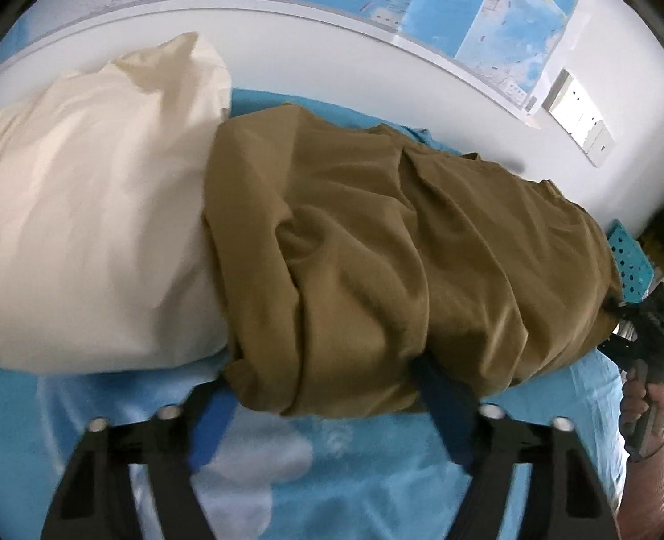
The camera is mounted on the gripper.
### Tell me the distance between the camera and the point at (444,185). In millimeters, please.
Roughly 177 mm from the viewpoint.

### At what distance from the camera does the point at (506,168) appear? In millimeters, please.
Roughly 358 mm from the viewpoint.

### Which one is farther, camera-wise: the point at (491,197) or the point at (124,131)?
Looks like the point at (491,197).

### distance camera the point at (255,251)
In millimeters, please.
Somewhere near 94 mm.

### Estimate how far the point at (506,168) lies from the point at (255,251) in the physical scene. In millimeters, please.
Just about 439 mm.

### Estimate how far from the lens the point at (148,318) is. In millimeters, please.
88 mm.

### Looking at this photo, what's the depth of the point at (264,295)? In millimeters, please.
The depth is 89 mm.

